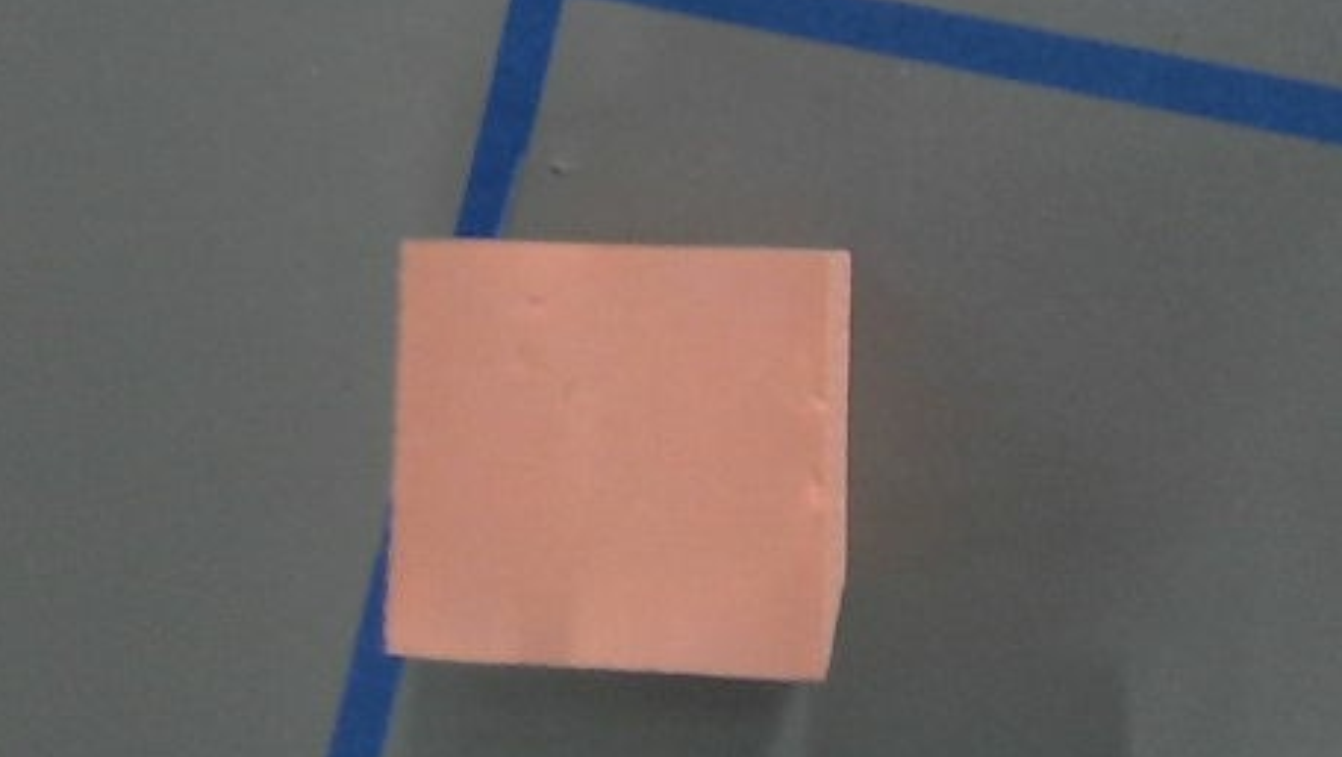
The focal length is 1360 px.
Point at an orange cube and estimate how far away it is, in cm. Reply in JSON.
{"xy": [622, 413], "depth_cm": 19.3}
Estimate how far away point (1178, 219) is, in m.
0.242
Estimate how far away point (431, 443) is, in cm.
19.6
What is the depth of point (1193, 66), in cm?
24.2
